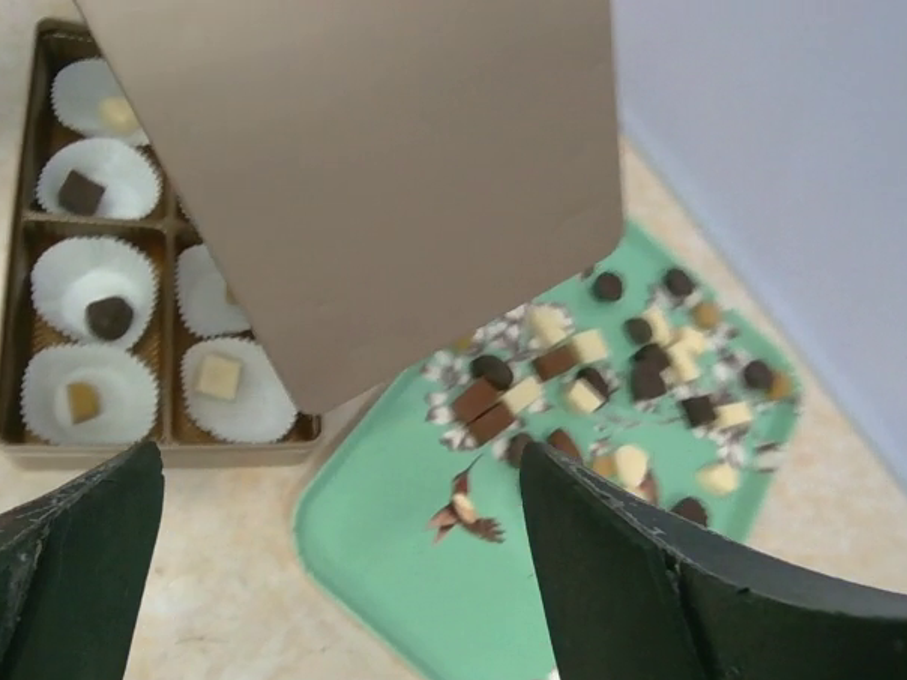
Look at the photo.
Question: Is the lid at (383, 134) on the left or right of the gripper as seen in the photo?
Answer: The lid at (383, 134)? right.

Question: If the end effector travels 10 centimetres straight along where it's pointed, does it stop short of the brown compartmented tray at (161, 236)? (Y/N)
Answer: Y

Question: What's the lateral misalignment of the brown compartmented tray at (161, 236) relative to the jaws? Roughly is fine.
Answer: 13 centimetres to the left, approximately.

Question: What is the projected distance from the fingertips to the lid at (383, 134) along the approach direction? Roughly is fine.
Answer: That'd be 15 centimetres.

